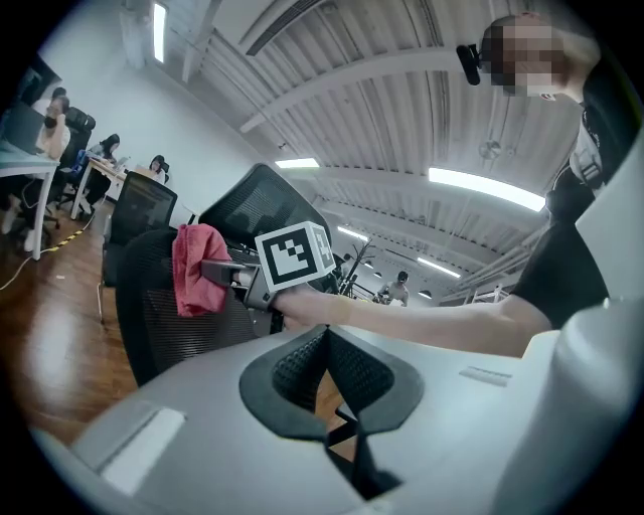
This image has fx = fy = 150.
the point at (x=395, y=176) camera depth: 214.7 cm
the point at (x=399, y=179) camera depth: 210.3 cm
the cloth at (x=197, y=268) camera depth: 18.4 cm
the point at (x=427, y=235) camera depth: 295.6 cm
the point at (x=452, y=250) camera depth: 262.0 cm
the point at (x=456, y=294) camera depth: 369.8 cm
